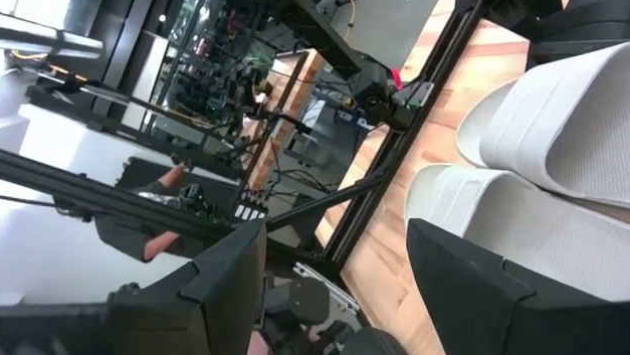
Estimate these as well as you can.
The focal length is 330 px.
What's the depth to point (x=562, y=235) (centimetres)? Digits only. 22
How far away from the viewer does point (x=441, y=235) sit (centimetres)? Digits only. 9
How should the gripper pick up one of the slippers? Grip the strap edge gently
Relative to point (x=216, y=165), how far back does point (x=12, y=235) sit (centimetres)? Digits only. 148
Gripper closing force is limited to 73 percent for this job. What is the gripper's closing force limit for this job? 73 percent
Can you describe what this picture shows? A tilted view from a gripper camera shows pale slide slippers on a wooden table, with black frames, cables and a person in a workshop behind.
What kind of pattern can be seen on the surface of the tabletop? Light and dark wood grain strips
